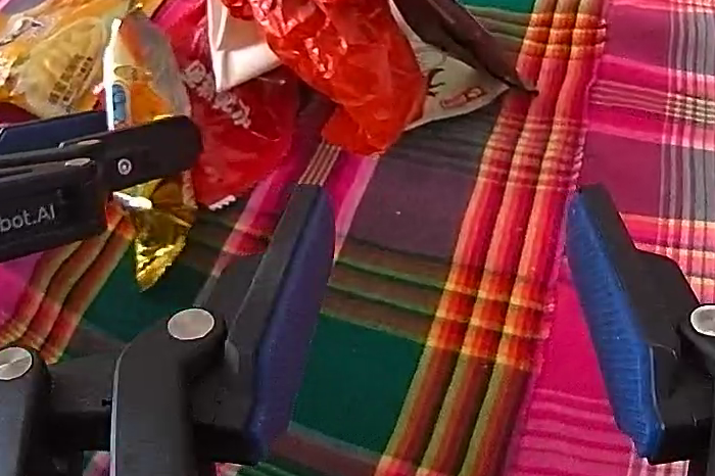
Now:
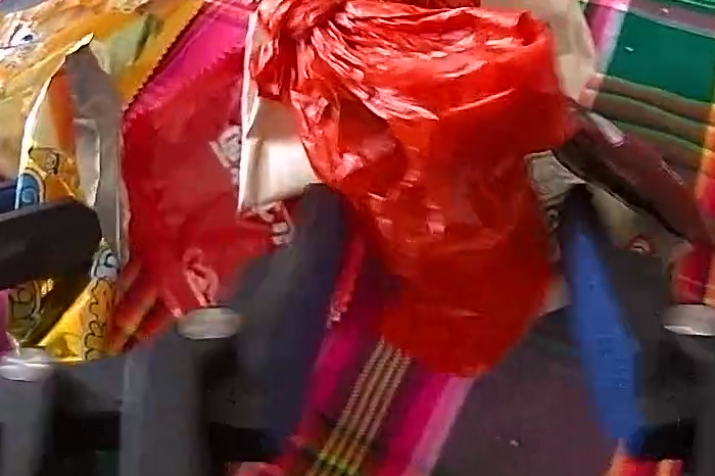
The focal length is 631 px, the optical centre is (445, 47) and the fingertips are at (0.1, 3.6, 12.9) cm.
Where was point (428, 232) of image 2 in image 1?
[339, 49]
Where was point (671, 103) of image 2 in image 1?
[502, 16]
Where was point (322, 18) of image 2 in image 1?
out of view
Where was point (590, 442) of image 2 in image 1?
[449, 210]
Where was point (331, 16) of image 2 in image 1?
out of view
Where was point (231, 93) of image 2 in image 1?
[200, 36]
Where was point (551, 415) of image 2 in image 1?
[422, 195]
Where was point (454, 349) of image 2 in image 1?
[361, 131]
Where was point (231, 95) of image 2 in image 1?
[200, 37]
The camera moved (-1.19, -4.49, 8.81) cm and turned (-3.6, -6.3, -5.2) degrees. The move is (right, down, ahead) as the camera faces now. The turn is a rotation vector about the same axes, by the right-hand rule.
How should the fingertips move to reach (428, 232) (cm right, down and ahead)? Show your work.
Same point in image 1: (339, 49)
Lens distortion: small
Corrected for the turn = (339, 49) rotated by (3.6, 6.3, 5.2) degrees = (411, 3)
Shift in y = 3 - 232 = -229 px
Pixels from centre = 3 - 47 = -44 px
Depth = (focal length × move down - pixels from centre × move ahead) / shift = (631 × (-4.49) - (-44) × 8.81) / (-229) = (-2833.19 - (-387.64)) / (-229) = -2445.55 / (-229) = 10.7 cm
Right of the camera = (x - centre x) × depth / focal length = (428 - 445) × 10.7 / 631 = -0.3 cm
Down from the camera = (y - centre y) × depth / focal length = (232 - 47) × 10.7 / 631 = 3.1 cm
From the fingertips = (right, down, depth) - fingertips = (-0.3, 3.1, 10.7) - (0.1, 3.6, 12.9) = (-0.4, -0.5, -2.2) cm
Would closing now pinch that exact spot? yes
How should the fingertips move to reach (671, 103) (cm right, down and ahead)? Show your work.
Same point in image 1: (502, 16)
Lens distortion: small
Corrected for the turn = (502, 16) rotated by (3.6, 6.3, 5.2) degrees = (578, -16)
Shift in y = -16 - 103 = -119 px
Pixels from centre = -16 - 47 = -63 px
Depth = (focal length × move down - pixels from centre × move ahead) / shift = (631 × (-4.49) - (-63) × 8.81) / (-119) = (-2833.19 - (-555.03)) / (-119) = -2278.16 / (-119) = 19.1 cm
Right of the camera ≈ 7.2 cm
Down from the camera ≈ 1.8 cm
From the fingertips = (right, down, depth) - fingertips = (7.2, 1.8, 19.1) - (0.1, 3.6, 12.9) = (7.1, -1.8, 6.2) cm
Would closing now pinch that exact spot? no
